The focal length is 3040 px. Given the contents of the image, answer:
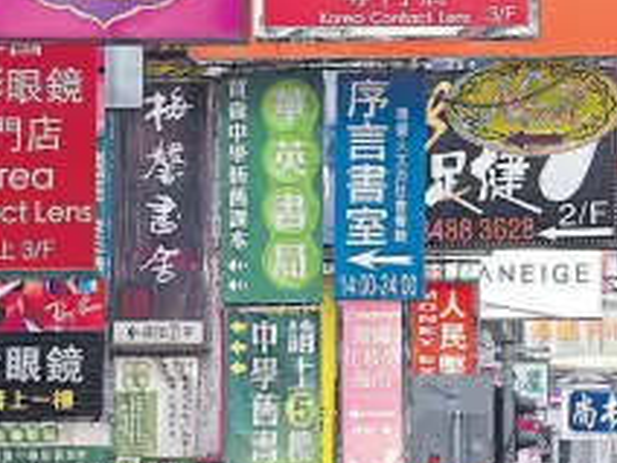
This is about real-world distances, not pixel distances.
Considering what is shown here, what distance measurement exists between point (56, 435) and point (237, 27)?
1181 cm

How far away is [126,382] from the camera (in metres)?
29.0

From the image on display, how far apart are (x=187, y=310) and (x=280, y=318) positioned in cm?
240

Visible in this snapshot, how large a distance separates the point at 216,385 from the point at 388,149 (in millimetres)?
5088

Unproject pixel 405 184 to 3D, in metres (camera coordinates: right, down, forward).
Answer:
(0.78, -0.37, 24.38)

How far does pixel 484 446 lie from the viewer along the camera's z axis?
29.3m

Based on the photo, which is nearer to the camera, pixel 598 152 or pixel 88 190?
pixel 88 190

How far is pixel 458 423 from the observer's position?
96.1 ft

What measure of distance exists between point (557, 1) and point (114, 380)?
674 cm

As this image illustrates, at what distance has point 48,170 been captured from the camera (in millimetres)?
20650

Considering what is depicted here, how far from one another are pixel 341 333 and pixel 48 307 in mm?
6721

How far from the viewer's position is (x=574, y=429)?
5143 cm

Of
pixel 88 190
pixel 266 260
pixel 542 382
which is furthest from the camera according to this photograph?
pixel 542 382

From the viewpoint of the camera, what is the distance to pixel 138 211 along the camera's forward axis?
26.6m

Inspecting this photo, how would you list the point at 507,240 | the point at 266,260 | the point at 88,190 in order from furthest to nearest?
the point at 507,240 > the point at 266,260 > the point at 88,190

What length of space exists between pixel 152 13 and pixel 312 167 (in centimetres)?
888

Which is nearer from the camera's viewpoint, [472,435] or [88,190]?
[88,190]

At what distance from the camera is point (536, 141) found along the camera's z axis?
27.3m

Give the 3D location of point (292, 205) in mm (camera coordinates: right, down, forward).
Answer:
(-132, -217, 25191)

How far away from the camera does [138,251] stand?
26.8 meters

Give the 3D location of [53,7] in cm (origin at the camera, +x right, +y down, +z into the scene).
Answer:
(-137, -120, 1642)

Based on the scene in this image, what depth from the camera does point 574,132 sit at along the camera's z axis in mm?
27124
